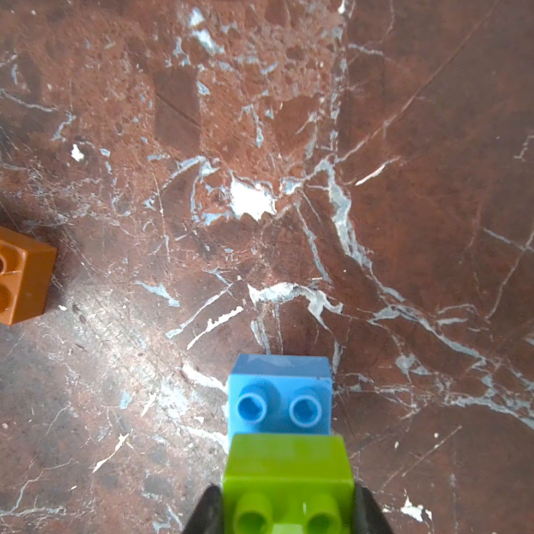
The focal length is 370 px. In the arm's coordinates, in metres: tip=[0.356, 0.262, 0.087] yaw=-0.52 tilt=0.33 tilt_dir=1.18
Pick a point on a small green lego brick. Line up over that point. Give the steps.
Small green lego brick: at (286, 474)
Going straight down, the gripper lands at: (286, 502)
Gap right in the picture ≈ 0.000 m
Gap up in the picture ≈ 0.010 m
Picture right, in the arm's axes = (cos(yaw), sin(yaw)) = (cos(-0.52), sin(-0.52)) = (0.868, -0.497)
Picture up, in the arm's axes = (-sin(yaw), cos(yaw)) = (0.497, 0.868)
Move = gap right × picture right + gap up × picture up = 0.000 × (0.868, -0.497) + 0.010 × (0.497, 0.868) = (0.005, 0.009) m
New position = tip + move = (0.356, 0.262) + (0.005, 0.009) = (0.361, 0.271) m
Length of the move = √(0.005² + 0.009²) = 0.010 m
Lined up already (within 0.02 m)? 0.010 < 0.02, so yes
